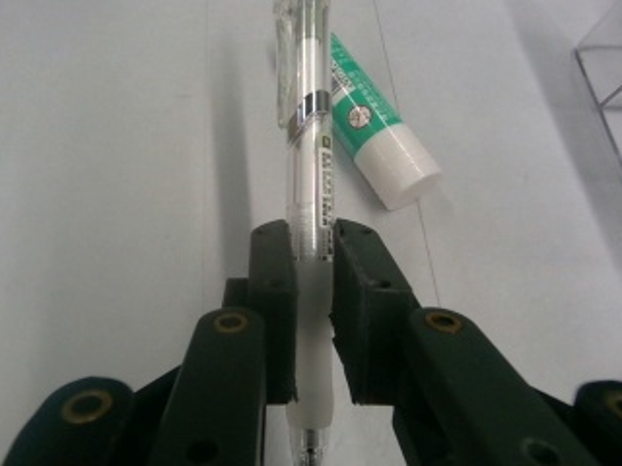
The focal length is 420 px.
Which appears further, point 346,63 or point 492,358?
point 346,63

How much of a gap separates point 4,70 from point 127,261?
0.118 metres

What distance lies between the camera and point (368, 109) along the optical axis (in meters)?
0.173

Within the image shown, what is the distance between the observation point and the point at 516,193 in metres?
0.197

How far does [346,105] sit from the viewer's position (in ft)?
0.576

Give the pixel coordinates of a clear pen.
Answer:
[310,146]

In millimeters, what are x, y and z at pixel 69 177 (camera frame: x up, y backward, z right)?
(24, -171, -103)

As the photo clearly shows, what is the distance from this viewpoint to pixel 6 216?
0.525ft

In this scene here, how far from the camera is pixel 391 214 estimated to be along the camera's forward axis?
7.24 inches

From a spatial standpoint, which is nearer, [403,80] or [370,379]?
[370,379]

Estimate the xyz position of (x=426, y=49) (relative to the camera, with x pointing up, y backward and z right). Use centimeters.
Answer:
(9.6, -22.7, 6.0)

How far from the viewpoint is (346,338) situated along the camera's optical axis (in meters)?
0.082

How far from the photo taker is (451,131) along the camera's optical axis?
0.206 meters

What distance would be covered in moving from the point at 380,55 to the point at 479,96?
0.053 metres

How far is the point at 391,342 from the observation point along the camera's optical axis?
0.075 meters

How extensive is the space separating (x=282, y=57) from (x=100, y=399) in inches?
3.08

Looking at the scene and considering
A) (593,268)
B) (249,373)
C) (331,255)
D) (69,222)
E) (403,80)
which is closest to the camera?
(249,373)

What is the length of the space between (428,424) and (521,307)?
12.8 cm
